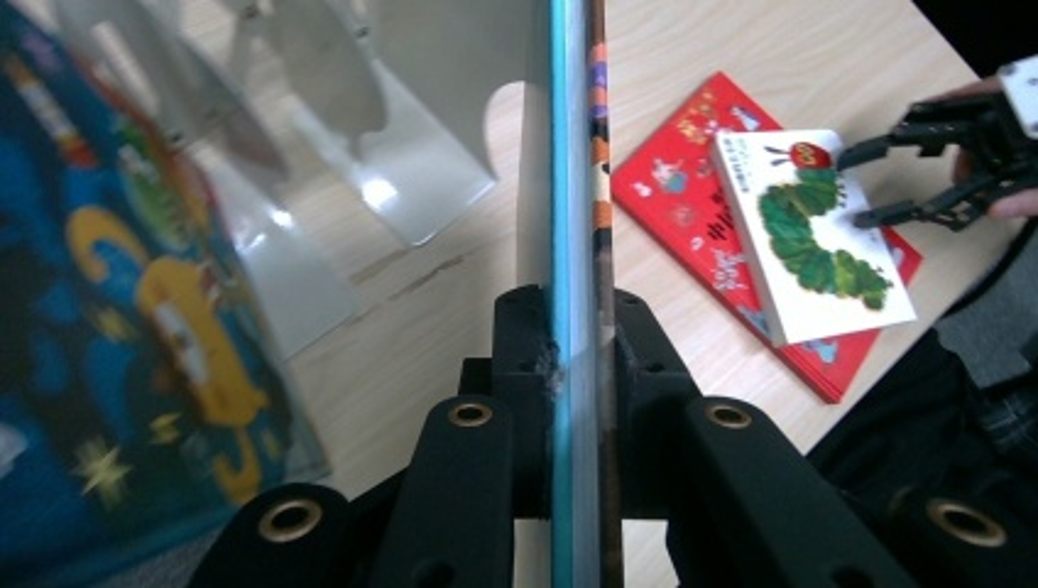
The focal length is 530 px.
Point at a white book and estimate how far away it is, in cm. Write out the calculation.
Pixel: (823, 270)
Opposite edges: (780, 131), (844, 332)
Apparent span = sqrt((844 - 780)^2 + (332 - 131)^2) = 211 px
Actual span ≈ 17.8 cm
Depth = focal length * actual span / apparent span = 530 * 17.8 / 211 = 44.7 cm
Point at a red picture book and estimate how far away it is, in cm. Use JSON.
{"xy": [669, 192], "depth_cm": 42.3}
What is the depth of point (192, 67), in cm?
27.4
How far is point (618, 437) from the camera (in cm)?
7.9
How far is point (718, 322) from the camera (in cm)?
40.8
